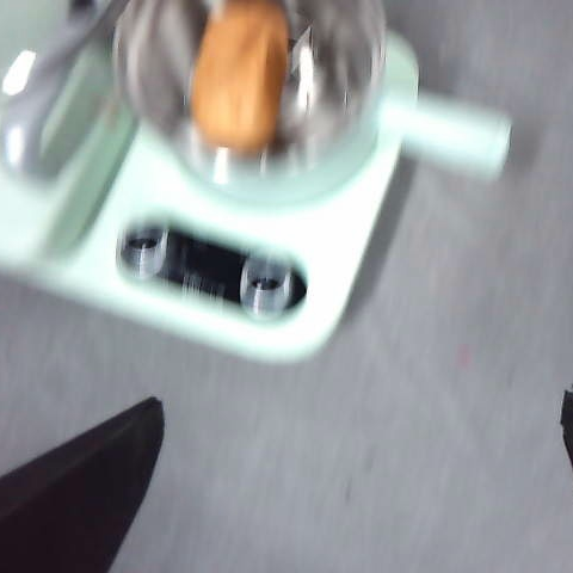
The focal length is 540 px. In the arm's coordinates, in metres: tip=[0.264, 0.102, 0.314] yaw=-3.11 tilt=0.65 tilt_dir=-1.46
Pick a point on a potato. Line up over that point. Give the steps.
Potato: at (239, 74)
Where the gripper would land: (383, 432)
Offset right in the picture ≈ -0.080 m
Offset up in the picture ≈ 0.195 m
Picture right, in the arm's axes = (cos(yaw), sin(yaw)) = (cos(-3.11), sin(-3.11)) = (-1.000, -0.032)
Picture up, in the arm's axes = (-sin(yaw), cos(yaw)) = (0.032, -1.000)
Move = offset right × picture right + offset up × picture up = -0.080 × (-1.000, -0.032) + 0.195 × (0.032, -1.000) = (0.086, -0.192) m
Goal = tip + move = (0.264, 0.102) + (0.086, -0.192) = (0.350, -0.090) m
Distance to move = √(0.086² + (-0.192)²) = 0.210 m
Lined up already (within 0.02 m)? 0.210 ≥ 0.02, so no
